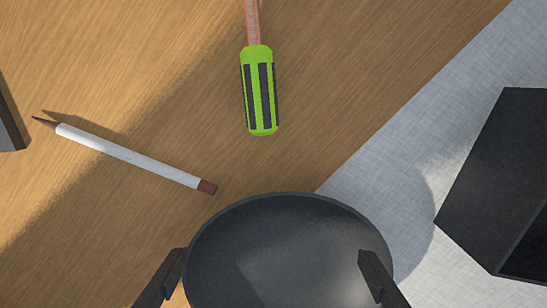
Q1. What is the depth value of the bowl located at (283, 255)? Use millimeters. A rough figure will do.
A1. 199 mm.

Q2. What's the depth to the screwdriver located at (258, 76)? Use millimeters. A rough figure will do.
A2. 137 mm.

Q3. The point at (38, 283) vs the pen located at (129, 156), which is nearer the lens?
A3. The pen located at (129, 156).

Q4. Please report the distance between the lens and the point at (428, 2). Use millimeters. A rough figure will do.
A4. 142 mm.

Q5. In this picture, how far from the camera is the point at (511, 26)? Use millimeters. A rough figure will do.
A5. 147 mm.

